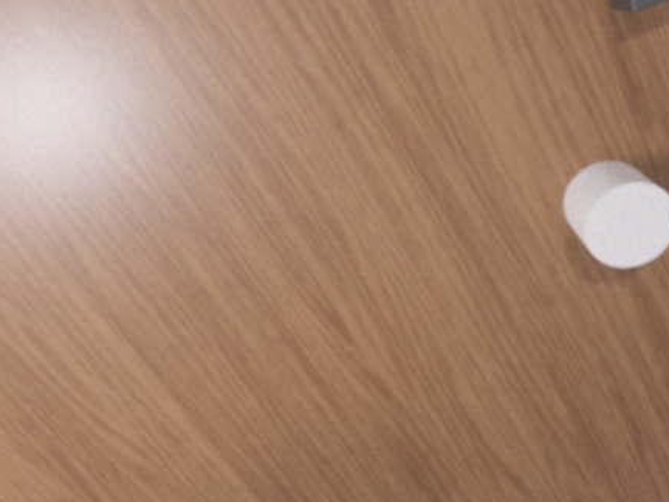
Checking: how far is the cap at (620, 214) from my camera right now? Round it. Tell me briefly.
About 24 centimetres.
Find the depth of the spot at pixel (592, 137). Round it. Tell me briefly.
26 centimetres, roughly.
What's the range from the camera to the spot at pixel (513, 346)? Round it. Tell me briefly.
About 30 centimetres from the camera.
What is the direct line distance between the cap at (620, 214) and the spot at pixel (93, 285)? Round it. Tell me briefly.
roughly 24 centimetres
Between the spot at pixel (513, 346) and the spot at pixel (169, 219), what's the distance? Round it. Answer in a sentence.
It comes to 18 centimetres.
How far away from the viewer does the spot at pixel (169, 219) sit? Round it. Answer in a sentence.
That's 29 centimetres.
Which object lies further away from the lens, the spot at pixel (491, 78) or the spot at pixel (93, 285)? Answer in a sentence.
It's the spot at pixel (93, 285).
